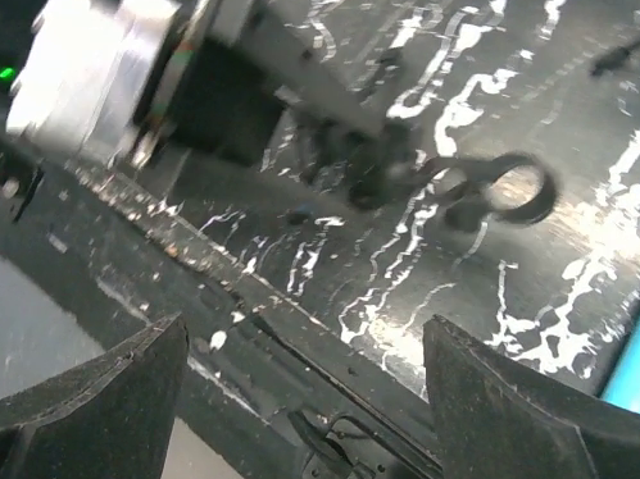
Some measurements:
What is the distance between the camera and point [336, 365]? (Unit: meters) Along the camera's viewing axis, point [336, 365] is 0.415 meters out.
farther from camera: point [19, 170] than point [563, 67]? Yes.
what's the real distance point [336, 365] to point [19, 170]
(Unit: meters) Going straight from point [336, 365] to point [19, 170] covers 0.413 meters.
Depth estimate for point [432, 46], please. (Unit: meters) The camera is separated from point [432, 46] by 0.401 meters.
